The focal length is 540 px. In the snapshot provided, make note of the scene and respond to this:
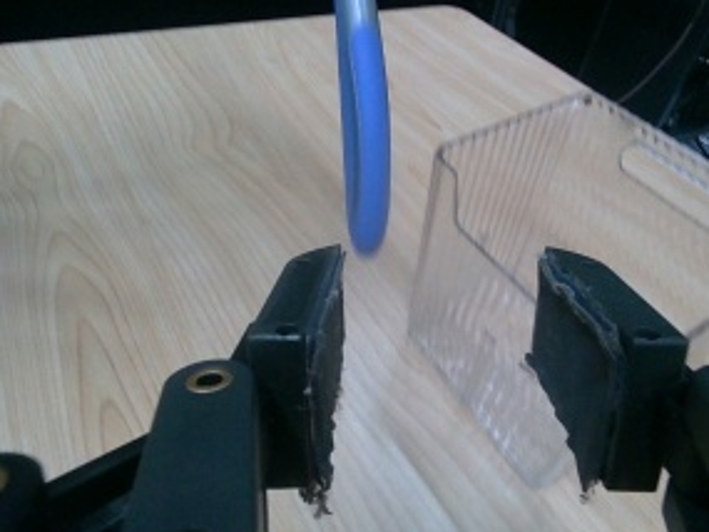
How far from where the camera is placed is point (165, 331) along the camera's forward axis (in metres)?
0.265

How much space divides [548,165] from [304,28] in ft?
1.242

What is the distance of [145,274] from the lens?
290 mm

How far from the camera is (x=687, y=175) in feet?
0.700

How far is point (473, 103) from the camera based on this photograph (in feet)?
1.536

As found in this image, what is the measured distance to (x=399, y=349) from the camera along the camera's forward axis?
0.269 meters

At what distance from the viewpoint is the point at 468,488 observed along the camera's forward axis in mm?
221

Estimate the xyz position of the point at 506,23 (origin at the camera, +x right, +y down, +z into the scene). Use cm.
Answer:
(39.3, -62.6, 137.0)

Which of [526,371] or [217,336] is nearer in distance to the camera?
[526,371]

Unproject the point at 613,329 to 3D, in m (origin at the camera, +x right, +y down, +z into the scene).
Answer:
(0.036, 0.009, 0.074)

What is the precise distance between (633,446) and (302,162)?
1.071 feet

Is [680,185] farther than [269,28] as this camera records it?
No

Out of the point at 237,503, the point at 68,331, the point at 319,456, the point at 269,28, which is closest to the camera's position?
the point at 237,503

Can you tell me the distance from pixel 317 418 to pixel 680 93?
1.702 meters

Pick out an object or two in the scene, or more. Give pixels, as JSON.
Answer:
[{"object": "transparent box", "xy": [615, 205]}]

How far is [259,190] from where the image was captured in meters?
0.350

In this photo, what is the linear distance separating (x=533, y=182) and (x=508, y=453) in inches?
4.84

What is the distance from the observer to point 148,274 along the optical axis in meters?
0.290
